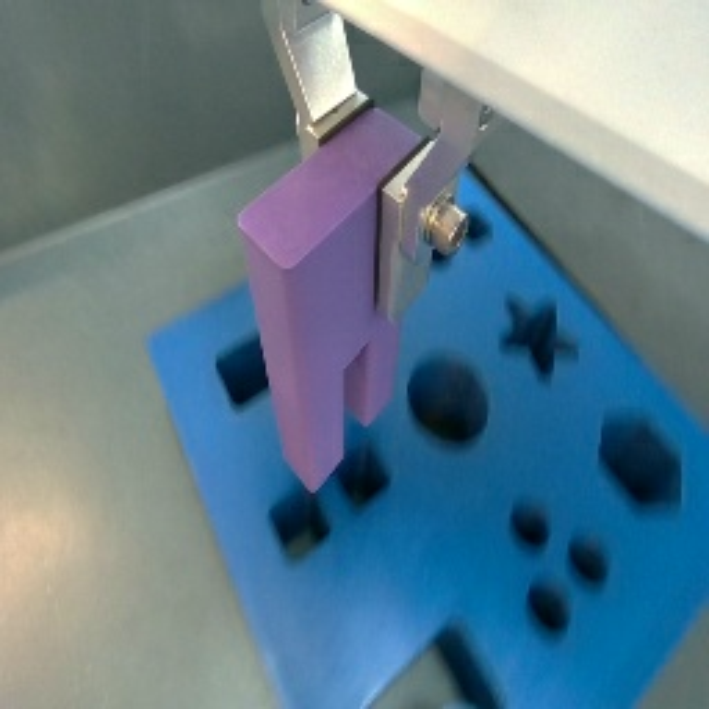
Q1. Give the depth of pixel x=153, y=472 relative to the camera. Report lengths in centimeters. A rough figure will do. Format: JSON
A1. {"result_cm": 25}

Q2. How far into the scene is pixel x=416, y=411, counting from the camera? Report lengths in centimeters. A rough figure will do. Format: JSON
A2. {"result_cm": 26}

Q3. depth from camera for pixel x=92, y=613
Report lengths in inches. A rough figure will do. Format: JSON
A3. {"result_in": 9}

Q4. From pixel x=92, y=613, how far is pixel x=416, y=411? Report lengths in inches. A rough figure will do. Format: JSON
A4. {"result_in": 7}

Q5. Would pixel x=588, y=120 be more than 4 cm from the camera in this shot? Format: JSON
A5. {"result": true}

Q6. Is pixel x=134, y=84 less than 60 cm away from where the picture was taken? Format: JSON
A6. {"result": true}

